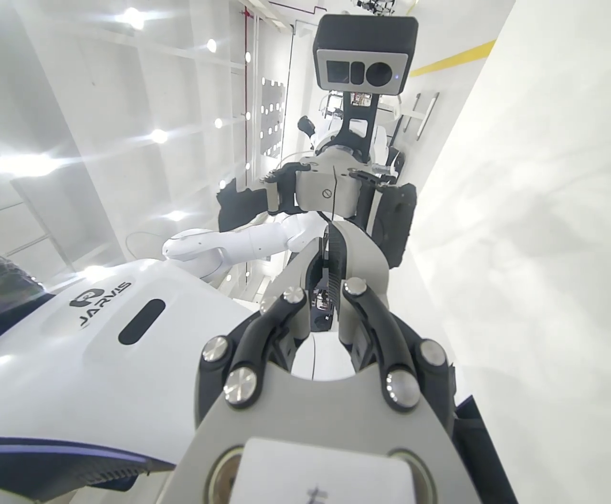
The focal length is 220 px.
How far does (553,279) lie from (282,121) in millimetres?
7706

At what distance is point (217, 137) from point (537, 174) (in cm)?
659.7

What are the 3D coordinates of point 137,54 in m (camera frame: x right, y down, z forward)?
(-3.158, -3.067, 3.593)

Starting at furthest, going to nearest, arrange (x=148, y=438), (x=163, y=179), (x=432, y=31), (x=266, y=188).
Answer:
(x=163, y=179)
(x=432, y=31)
(x=148, y=438)
(x=266, y=188)

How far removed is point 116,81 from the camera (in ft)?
11.259

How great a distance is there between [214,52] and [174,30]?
3.261ft

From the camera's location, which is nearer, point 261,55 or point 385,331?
point 385,331

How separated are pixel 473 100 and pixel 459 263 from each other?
1.208 ft

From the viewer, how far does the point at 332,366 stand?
0.368 meters

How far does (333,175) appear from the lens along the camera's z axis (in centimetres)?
18.9

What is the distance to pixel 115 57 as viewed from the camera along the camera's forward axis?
10.986 ft

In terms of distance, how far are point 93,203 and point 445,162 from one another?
5150 mm

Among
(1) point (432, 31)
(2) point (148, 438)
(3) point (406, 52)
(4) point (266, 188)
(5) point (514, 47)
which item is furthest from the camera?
(1) point (432, 31)

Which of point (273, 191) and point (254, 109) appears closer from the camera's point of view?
point (273, 191)

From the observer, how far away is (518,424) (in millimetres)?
230

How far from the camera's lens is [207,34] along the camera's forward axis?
4.719 metres

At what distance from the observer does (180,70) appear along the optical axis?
14.127 ft

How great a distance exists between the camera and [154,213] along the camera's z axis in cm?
439.2

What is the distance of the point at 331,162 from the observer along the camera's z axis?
0.205 metres

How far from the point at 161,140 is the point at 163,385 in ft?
17.651

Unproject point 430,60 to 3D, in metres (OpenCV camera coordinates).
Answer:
(1.371, -2.262, 2.744)

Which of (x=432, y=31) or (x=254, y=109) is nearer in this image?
(x=432, y=31)

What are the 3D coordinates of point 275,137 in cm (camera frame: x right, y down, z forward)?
(-160.4, -323.7, 698.8)
